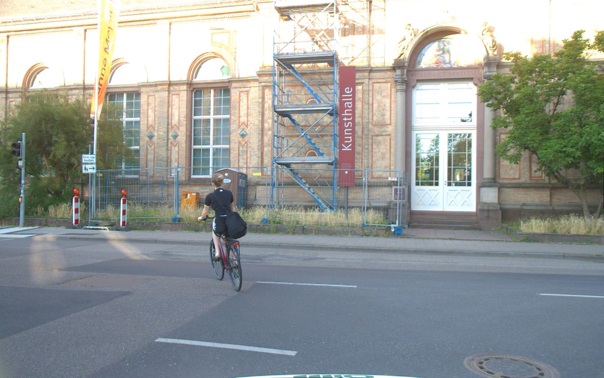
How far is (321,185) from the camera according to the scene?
72.8 ft

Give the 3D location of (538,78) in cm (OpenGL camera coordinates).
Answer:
(760, 335, -1670)

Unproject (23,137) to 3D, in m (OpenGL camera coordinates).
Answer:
(-11.29, 1.83, -20.22)

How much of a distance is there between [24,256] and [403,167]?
46.6 ft

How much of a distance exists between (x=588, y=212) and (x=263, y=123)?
13718 millimetres

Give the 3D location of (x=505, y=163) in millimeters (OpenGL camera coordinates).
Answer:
(8077, 886, -20668)

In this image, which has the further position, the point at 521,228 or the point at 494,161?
the point at 494,161

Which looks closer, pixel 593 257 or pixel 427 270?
pixel 427 270

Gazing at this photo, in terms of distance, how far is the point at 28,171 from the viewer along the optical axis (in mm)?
21826

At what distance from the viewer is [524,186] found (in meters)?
20.4

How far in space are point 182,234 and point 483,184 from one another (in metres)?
11.8

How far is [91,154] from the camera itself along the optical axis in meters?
21.1

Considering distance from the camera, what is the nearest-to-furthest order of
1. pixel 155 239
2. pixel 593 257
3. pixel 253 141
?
pixel 593 257 < pixel 155 239 < pixel 253 141

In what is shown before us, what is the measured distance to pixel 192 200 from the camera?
23.9m

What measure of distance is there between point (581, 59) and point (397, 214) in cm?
846

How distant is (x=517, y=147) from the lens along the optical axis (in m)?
17.1

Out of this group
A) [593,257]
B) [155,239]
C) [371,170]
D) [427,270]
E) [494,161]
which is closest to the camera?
[427,270]

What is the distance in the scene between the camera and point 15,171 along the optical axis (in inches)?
840

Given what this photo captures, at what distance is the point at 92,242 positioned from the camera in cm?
1612

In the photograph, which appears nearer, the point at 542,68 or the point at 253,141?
the point at 542,68

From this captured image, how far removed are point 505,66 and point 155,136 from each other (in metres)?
16.4

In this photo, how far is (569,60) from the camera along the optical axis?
54.8ft

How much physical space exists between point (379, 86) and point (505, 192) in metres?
6.70
